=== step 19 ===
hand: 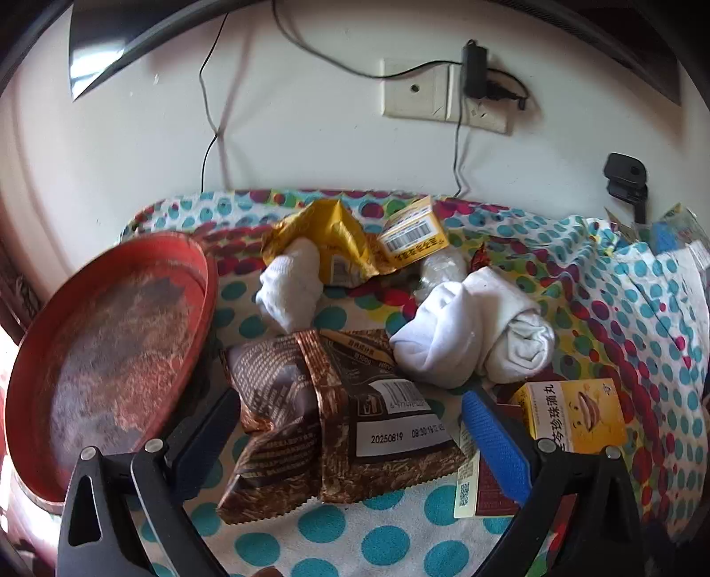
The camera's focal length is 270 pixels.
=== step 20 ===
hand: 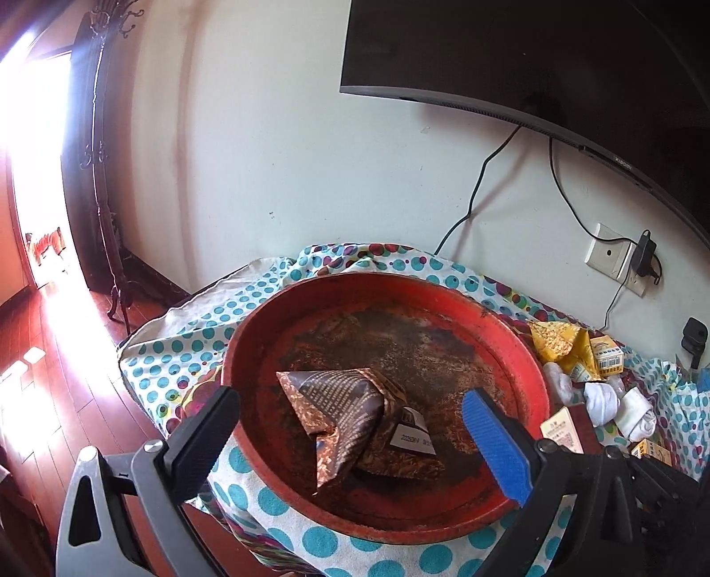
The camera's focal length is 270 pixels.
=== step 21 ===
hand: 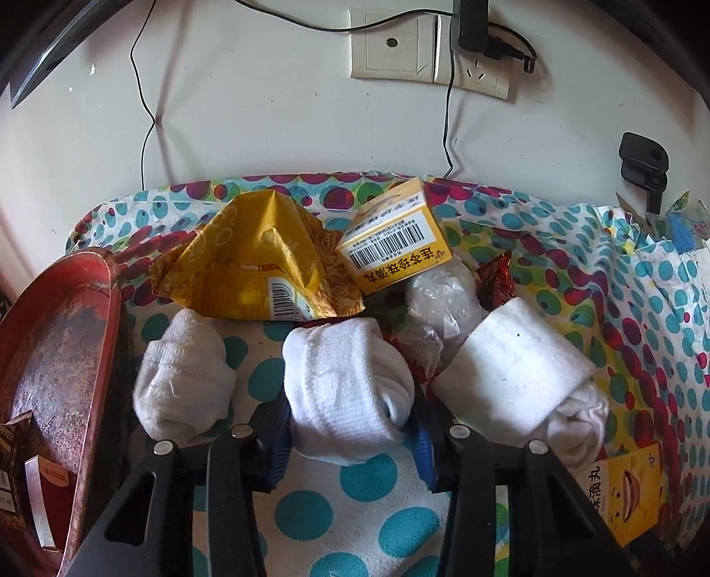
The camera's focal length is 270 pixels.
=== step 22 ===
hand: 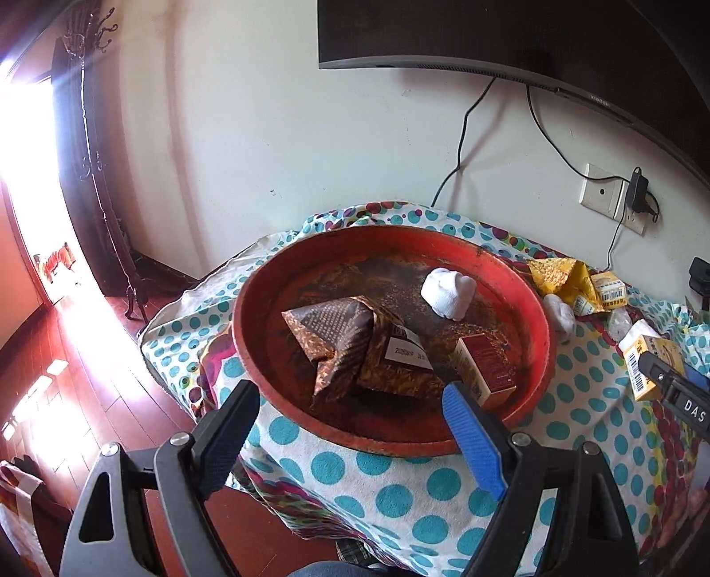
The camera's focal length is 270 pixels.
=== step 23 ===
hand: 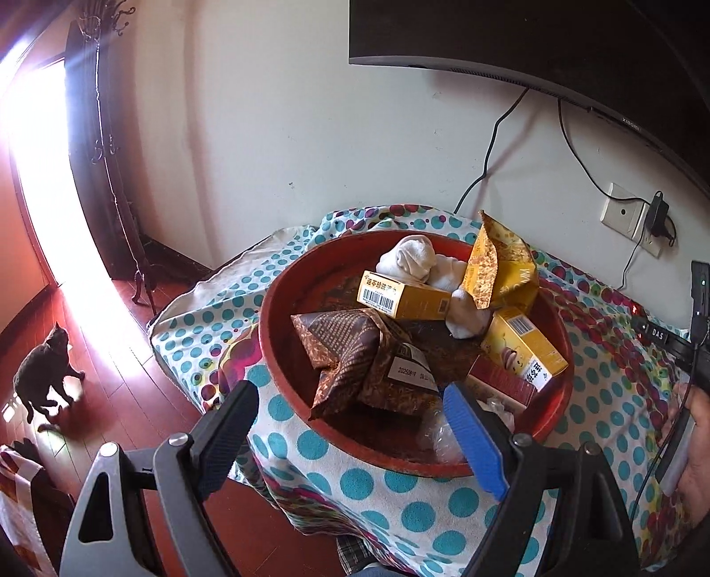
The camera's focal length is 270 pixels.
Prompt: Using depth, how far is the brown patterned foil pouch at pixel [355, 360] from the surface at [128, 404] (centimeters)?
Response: Around 111.7 cm.

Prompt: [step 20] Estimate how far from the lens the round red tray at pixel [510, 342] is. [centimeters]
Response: It's 29.5 cm away.

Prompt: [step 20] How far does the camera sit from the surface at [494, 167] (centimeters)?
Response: Approximately 39.4 cm.

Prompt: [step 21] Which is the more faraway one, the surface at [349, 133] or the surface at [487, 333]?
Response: The surface at [349, 133].

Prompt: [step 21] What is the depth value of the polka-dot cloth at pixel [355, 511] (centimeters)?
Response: Close to 9.2 cm.

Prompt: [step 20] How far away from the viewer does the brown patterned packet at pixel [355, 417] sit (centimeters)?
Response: About 15.6 cm.

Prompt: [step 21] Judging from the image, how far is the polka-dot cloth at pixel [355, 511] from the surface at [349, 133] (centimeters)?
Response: 32.2 cm or so.

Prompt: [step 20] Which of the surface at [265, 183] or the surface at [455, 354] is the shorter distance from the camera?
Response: The surface at [455, 354].

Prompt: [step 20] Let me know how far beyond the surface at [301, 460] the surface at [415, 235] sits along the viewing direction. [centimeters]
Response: 34.8 cm.

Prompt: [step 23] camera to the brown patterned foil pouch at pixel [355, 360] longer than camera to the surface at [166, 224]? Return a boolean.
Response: False

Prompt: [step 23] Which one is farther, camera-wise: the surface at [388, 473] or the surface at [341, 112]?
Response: The surface at [341, 112] is more distant.

